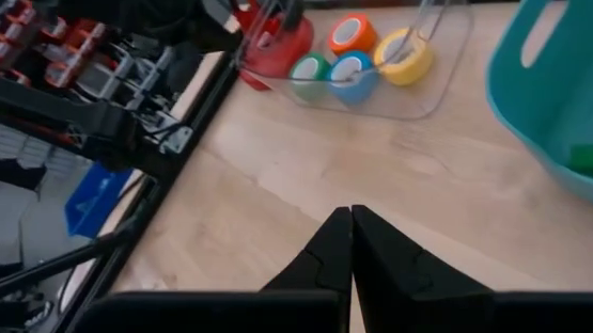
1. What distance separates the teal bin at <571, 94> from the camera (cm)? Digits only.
26.2
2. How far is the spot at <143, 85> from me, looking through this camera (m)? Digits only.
2.072
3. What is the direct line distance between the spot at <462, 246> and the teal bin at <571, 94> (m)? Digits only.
0.150
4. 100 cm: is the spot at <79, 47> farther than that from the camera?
Yes
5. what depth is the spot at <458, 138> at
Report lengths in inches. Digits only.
12.8
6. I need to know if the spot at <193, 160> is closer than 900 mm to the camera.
Yes
